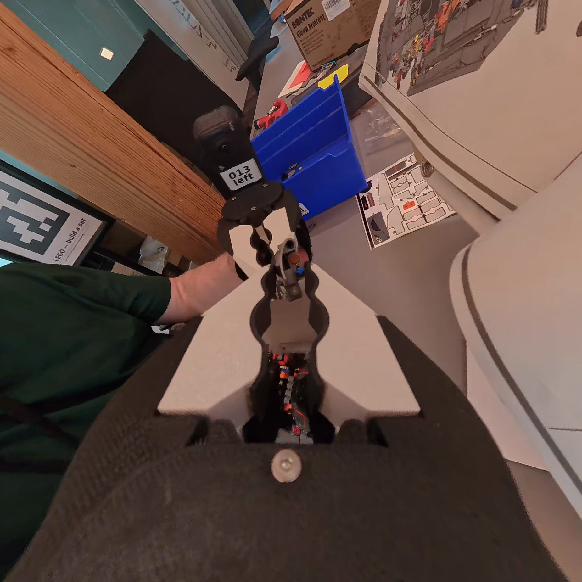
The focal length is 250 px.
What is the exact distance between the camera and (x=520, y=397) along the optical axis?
8.0 centimetres

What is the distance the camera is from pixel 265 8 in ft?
15.176

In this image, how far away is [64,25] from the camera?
2.355 m

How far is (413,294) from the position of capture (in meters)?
0.320

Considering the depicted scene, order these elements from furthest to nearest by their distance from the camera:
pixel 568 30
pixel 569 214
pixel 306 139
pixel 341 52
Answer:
pixel 341 52 → pixel 306 139 → pixel 568 30 → pixel 569 214

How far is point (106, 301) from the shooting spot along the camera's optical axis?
416 millimetres

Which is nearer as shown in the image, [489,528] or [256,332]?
[489,528]

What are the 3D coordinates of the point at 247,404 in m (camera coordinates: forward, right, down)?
(0.070, -0.012, 0.031)

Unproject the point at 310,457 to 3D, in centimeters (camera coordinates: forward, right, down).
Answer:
(5.1, 0.4, 3.3)

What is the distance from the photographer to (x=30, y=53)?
0.477m

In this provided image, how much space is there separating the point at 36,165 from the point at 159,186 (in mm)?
248

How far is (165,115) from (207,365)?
1261 millimetres

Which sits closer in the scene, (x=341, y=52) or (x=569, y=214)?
(x=569, y=214)

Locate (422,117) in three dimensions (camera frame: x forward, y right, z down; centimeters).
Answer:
(15.6, 8.1, -10.7)

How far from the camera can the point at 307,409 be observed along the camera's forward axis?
0.263 m

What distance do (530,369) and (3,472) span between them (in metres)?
0.463

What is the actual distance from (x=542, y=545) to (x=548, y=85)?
143mm

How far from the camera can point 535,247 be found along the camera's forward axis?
0.073 metres

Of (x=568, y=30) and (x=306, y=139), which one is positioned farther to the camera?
(x=306, y=139)

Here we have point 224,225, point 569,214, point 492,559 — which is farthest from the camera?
point 224,225

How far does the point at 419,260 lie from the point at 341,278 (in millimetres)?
111

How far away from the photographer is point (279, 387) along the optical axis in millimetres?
344

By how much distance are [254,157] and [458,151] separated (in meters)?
0.193
